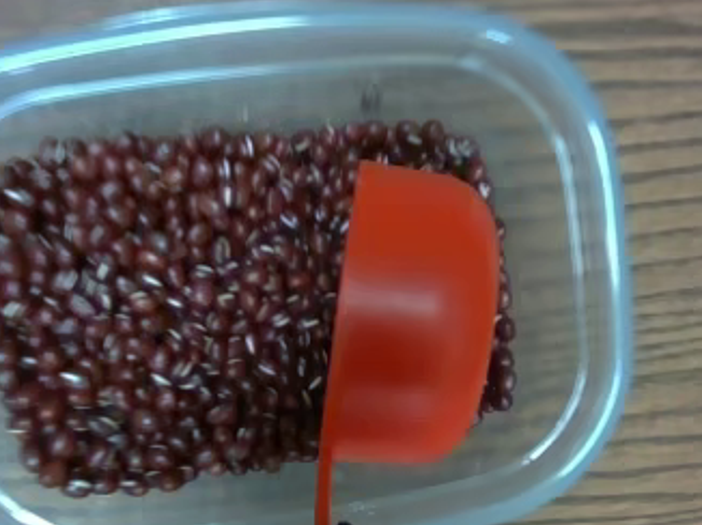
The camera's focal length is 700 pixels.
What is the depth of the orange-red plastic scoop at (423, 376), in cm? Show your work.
True size ≈ 3.2 cm
Edges: (331, 364), (482, 384)
Size in the image = √((482 − 331)² + (384 − 364)²) = 152 px
Depth = focal length × true size ÷ size in the image = 700 × 3.2 ÷ 152 = 14.7 cm
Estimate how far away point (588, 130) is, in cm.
22.7
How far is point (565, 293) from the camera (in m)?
0.234
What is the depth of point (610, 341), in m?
0.235
